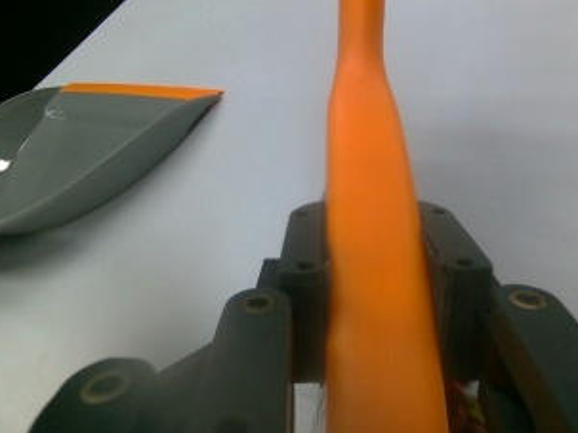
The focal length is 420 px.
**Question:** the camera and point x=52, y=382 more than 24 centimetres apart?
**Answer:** no

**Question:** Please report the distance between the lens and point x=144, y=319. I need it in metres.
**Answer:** 0.192 metres

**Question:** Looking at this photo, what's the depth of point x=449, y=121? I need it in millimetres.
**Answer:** 184 millimetres

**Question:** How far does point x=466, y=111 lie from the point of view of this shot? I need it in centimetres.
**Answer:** 18.4 centimetres

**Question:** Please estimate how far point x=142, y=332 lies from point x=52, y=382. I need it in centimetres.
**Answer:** 4.6 centimetres

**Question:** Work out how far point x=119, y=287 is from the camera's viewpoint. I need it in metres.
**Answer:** 0.211 metres

